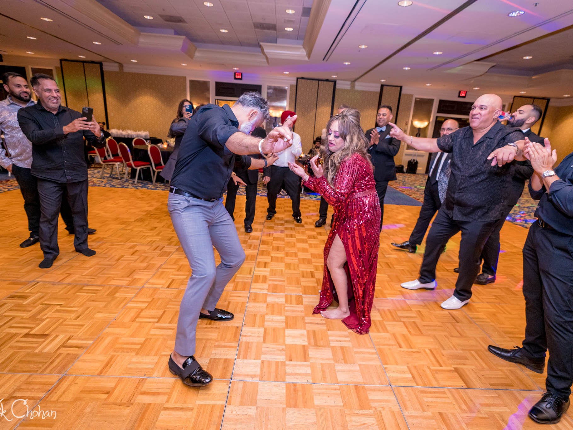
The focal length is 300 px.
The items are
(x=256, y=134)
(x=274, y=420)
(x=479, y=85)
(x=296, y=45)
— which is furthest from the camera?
(x=479, y=85)

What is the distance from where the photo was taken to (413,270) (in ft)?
10.6

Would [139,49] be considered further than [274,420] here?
Yes

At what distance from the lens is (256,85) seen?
11917 millimetres

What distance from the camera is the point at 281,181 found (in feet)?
14.5

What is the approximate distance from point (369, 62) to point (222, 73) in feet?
20.3

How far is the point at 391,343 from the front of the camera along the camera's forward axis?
6.81 ft

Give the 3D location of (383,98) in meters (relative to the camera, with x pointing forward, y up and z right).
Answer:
(12.02, 4.76, 3.97)

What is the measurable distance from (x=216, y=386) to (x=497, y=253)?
2.93 m

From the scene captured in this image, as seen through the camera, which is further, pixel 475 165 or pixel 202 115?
pixel 475 165

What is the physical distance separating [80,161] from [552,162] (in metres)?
3.67

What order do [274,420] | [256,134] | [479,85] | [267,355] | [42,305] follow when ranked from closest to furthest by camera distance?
1. [274,420]
2. [267,355]
3. [42,305]
4. [256,134]
5. [479,85]

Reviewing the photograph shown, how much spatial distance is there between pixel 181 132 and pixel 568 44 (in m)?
8.40

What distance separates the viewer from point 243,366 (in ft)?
5.90

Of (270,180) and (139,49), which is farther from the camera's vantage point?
(139,49)

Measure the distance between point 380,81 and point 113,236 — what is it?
35.4 ft

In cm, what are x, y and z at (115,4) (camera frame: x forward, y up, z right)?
(655, 460, -375)

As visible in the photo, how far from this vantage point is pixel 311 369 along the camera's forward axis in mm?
1810

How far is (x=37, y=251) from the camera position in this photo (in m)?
3.12

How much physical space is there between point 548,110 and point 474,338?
15.0 m

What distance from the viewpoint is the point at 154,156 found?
664 cm

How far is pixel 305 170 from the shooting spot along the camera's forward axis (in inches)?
81.0

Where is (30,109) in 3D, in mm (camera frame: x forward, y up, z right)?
(2644, 925, -2251)
